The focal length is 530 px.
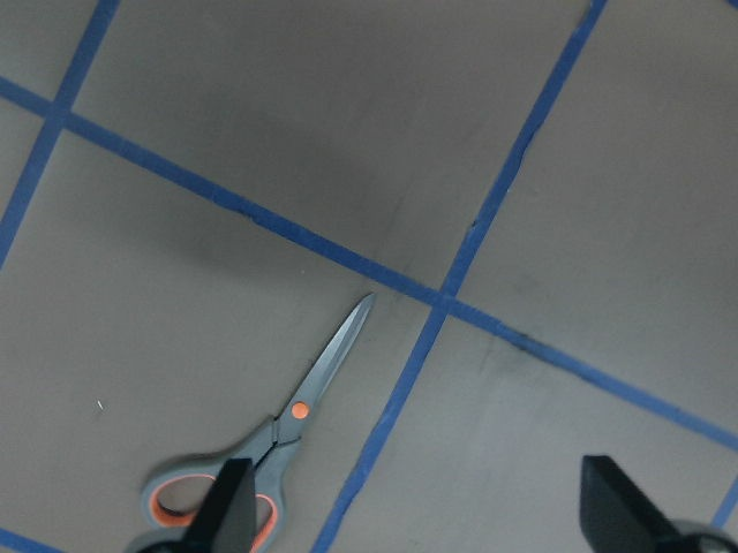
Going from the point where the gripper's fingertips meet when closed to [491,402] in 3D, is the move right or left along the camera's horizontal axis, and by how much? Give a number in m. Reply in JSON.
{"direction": "right", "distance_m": 0.062}

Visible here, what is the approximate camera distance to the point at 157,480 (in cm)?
32.0

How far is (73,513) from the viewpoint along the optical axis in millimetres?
321

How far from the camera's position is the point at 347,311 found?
31.9cm

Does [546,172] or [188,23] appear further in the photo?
[546,172]

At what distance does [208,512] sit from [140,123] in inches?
9.64

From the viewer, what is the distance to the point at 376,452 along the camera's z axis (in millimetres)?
332

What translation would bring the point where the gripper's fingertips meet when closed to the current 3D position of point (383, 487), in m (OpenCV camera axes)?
(-0.006, 0.075, 0.174)

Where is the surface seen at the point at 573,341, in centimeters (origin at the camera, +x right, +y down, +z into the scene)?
(12.5, 4.1, 33.3)

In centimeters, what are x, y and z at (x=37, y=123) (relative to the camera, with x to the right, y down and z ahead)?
(-18.5, -8.4, 29.3)

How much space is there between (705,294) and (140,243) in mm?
346

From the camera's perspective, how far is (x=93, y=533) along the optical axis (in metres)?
0.323

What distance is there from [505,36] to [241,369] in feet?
0.815

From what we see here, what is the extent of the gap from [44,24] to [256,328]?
0.202 metres

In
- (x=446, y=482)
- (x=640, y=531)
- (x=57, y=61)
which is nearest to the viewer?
(x=640, y=531)

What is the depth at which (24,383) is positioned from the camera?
1.014 ft

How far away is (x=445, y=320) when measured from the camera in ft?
1.066

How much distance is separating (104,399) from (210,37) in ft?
0.711

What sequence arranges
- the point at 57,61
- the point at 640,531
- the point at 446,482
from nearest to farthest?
1. the point at 640,531
2. the point at 57,61
3. the point at 446,482

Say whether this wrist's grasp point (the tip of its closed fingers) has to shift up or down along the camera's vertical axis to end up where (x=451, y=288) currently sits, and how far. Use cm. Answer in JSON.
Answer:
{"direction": "up", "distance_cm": 5.1}

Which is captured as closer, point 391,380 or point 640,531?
point 640,531

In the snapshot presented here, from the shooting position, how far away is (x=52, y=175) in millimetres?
297

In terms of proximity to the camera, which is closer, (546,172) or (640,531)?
(640,531)

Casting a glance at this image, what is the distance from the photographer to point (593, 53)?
31.2cm

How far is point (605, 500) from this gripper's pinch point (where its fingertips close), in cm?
5.4

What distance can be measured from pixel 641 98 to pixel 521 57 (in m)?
0.078

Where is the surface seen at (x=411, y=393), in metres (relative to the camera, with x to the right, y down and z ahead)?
(0.023, 0.073, 0.329)
